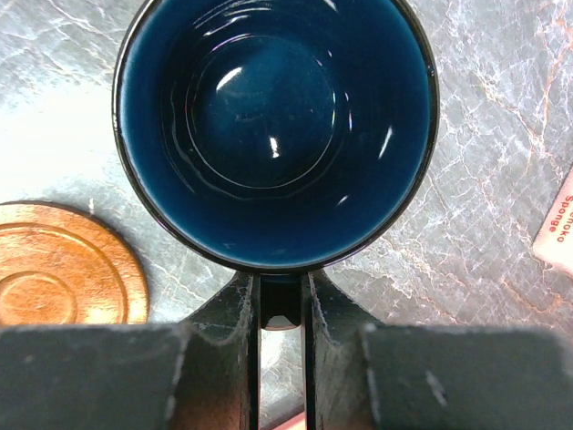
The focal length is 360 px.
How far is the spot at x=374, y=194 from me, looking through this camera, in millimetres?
121 mm
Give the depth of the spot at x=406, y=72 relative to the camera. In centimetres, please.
10.5 cm
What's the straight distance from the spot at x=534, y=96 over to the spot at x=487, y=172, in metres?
0.065 m
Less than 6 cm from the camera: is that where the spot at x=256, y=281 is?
No
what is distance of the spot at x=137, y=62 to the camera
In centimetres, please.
8.9 cm
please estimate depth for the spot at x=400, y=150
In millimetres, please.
115 mm
